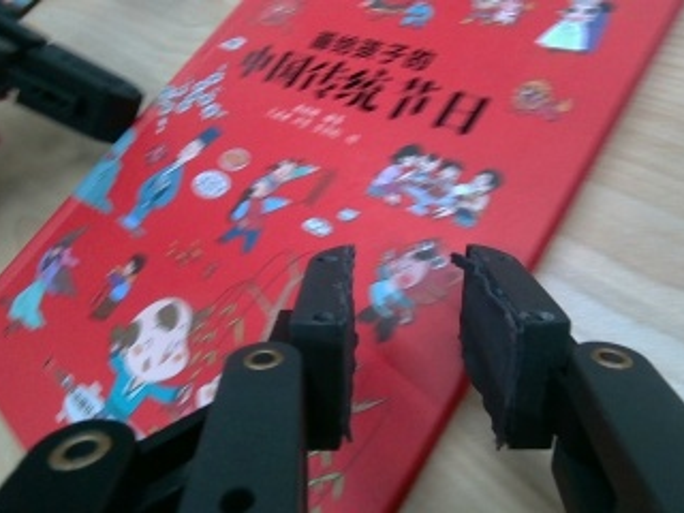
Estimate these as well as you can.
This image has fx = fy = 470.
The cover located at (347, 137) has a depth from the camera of 16 centimeters.
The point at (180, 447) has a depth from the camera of 7 centimeters.
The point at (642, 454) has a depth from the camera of 5 centimeters.
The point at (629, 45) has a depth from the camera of 14 centimeters.
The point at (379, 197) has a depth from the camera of 14 centimeters.
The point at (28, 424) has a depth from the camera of 15 centimeters.
